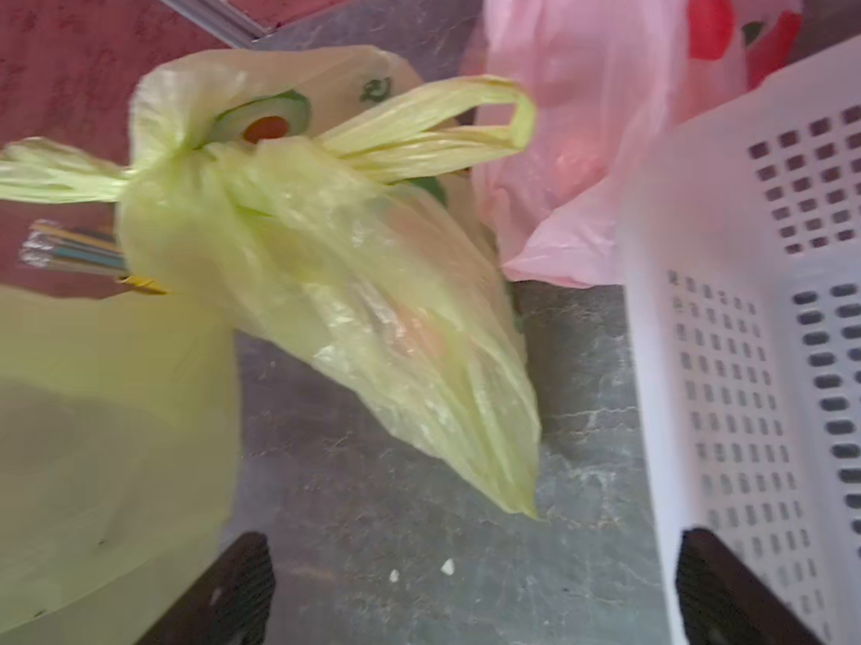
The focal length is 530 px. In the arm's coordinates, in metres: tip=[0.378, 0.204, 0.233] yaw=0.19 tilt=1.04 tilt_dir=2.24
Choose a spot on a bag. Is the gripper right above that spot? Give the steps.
Bag: pixel (601, 5)
Where the gripper would land: (745, 535)
Gap right in the picture ≈ 0.011 m (as if seen from straight overhead; perspective puts the point's pixel left of the landing spot)
Gap up in the picture ≈ 0.187 m
Picture right, in the arm's axes = (cos(yaw), sin(yaw)) = (cos(0.19), sin(0.19)) = (0.982, 0.189)
Picture up, in the arm's axes = (-sin(yaw), cos(yaw)) = (-0.189, 0.982)
Move = gap right × picture right + gap up × picture up = 0.011 × (0.982, 0.189) + 0.187 × (-0.189, 0.982) = (-0.025, 0.186) m
New position = tip + move = (0.378, 0.204) + (-0.025, 0.186) = (0.353, 0.390) m
Length of the move = √((-0.025)² + 0.186²) = 0.188 m
Lined up (within 0.02 m)? 0.188 ≥ 0.02, so no
